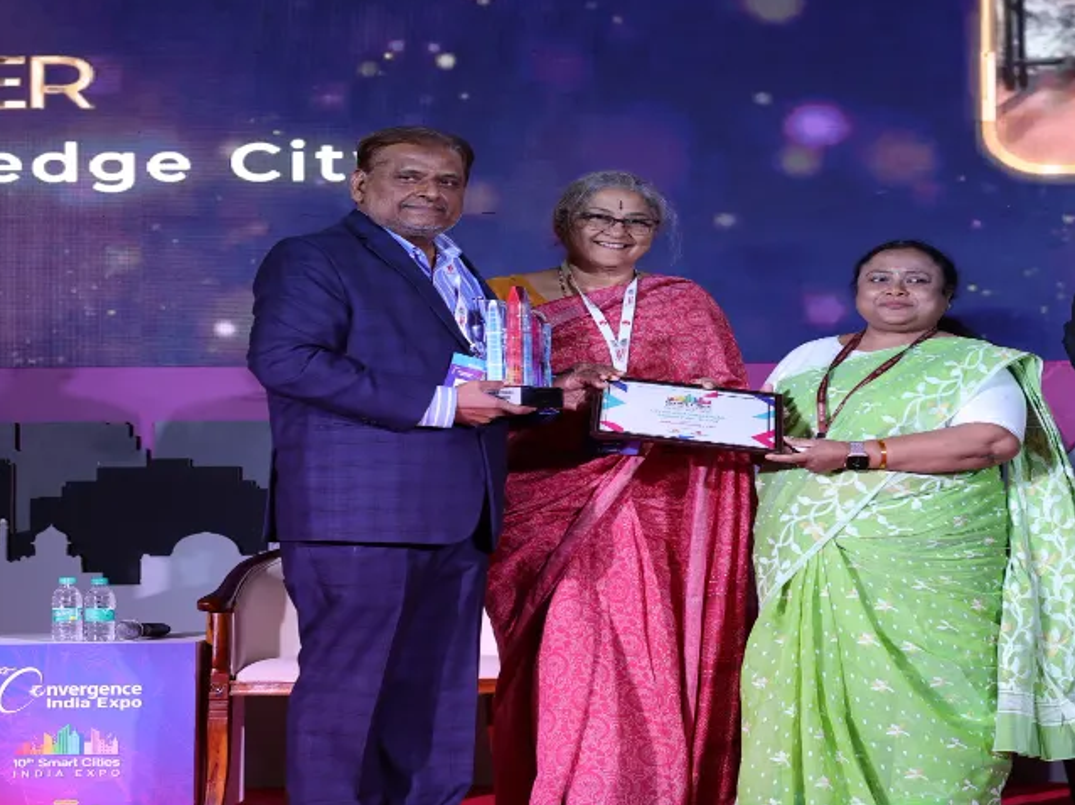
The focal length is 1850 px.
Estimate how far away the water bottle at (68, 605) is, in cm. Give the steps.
Endpoints: (66, 576), (66, 642)
True size ~ 15.8 cm
Size in the image = 642 - 576 = 66 px
Distance = focal length * true size / size in the image = 1850 * 15.8 / 66 = 442.9 cm
